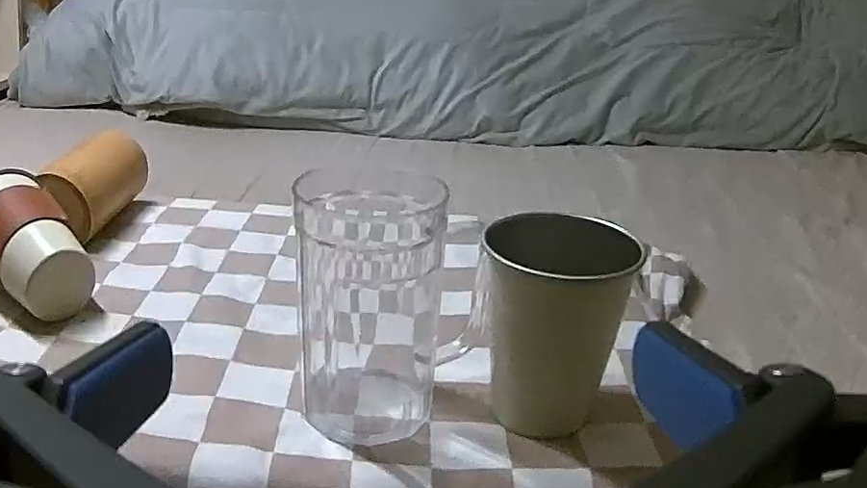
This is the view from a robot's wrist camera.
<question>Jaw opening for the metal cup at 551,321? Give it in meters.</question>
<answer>0.06m</answer>
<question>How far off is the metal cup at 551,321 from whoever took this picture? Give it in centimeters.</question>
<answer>32cm</answer>
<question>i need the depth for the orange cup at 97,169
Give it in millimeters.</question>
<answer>550mm</answer>
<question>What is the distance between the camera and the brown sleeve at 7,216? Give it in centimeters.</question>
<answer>43cm</answer>
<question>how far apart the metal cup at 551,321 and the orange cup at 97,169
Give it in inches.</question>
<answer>16in</answer>
